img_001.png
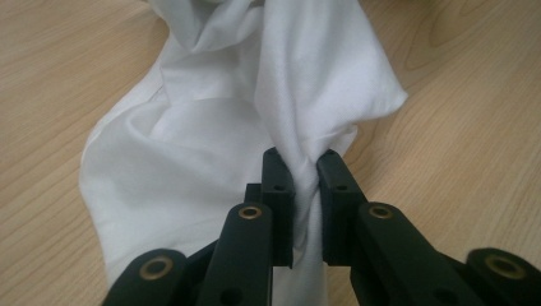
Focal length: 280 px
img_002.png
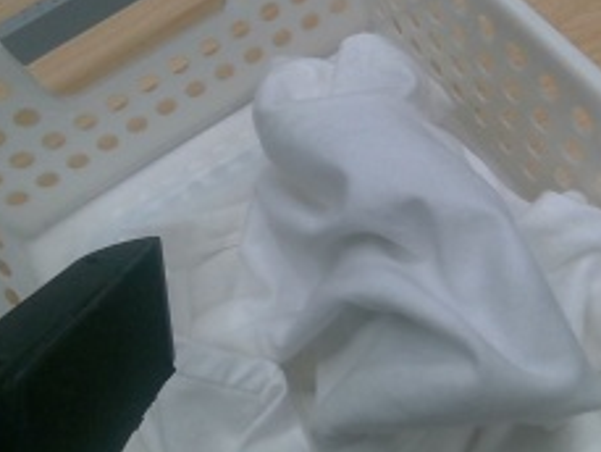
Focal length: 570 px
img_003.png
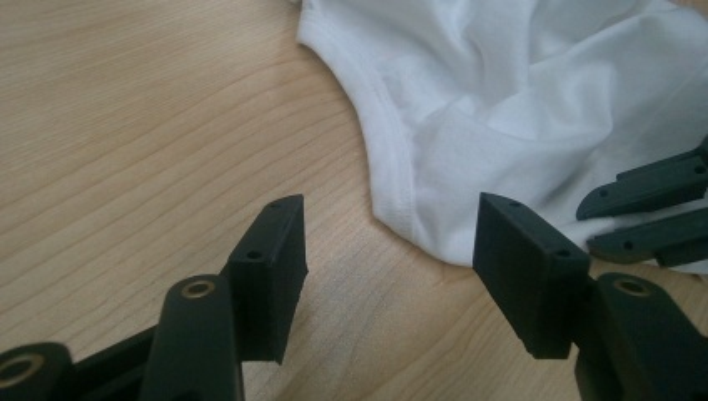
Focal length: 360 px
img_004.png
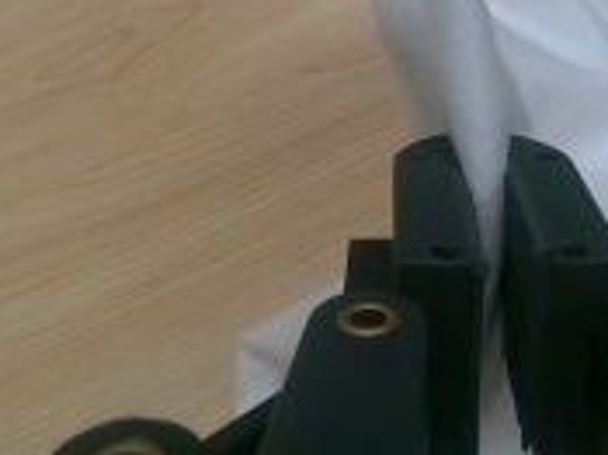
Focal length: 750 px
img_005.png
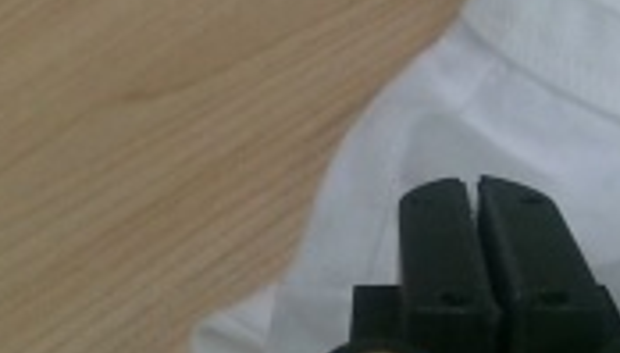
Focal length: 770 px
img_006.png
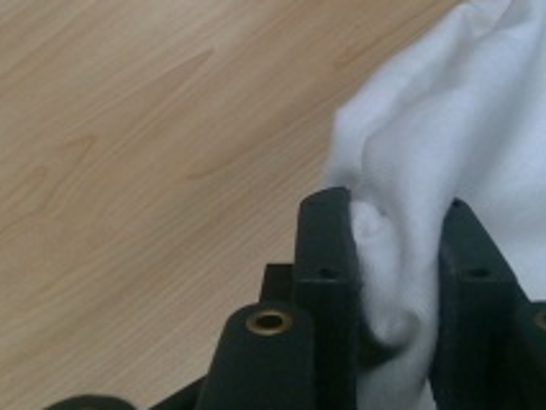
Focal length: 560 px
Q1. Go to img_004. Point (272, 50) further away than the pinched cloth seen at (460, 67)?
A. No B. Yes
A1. B

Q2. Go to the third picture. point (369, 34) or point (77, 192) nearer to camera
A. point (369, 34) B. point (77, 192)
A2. B

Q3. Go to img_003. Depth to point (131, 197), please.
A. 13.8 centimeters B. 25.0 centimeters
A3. A

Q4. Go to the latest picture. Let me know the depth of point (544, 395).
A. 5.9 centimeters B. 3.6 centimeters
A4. A

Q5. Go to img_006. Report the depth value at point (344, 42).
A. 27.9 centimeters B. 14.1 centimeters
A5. A

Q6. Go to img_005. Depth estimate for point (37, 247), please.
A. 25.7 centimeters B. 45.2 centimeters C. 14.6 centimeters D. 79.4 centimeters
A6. C

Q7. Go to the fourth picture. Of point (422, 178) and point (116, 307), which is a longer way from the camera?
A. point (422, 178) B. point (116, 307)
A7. B

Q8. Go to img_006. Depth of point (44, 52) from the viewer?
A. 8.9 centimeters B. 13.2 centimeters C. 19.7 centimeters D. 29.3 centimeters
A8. D

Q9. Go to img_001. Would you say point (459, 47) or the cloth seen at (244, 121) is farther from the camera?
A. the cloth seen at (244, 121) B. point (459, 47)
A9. B

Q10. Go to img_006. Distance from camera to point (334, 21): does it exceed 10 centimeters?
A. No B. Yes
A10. B

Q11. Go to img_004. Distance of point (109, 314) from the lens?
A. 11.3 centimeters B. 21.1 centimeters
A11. B

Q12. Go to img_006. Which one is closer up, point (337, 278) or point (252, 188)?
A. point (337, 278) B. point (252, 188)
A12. A

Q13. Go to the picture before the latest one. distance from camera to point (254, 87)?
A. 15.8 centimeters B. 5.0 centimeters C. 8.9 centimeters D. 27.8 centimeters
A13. A

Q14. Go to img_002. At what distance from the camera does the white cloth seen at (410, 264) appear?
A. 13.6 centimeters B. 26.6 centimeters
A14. A

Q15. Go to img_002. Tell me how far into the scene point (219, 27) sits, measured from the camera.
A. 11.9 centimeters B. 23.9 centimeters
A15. B

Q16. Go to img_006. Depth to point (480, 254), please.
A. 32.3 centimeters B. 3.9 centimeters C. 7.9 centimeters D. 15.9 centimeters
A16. C

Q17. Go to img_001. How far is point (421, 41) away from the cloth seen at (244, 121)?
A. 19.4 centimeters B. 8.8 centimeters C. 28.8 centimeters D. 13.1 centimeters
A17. D

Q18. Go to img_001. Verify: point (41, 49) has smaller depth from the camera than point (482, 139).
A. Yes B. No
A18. B

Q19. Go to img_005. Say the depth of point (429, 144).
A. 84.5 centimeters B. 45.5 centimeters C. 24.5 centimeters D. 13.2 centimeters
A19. D

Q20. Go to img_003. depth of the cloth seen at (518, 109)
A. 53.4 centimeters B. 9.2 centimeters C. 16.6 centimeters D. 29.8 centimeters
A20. C

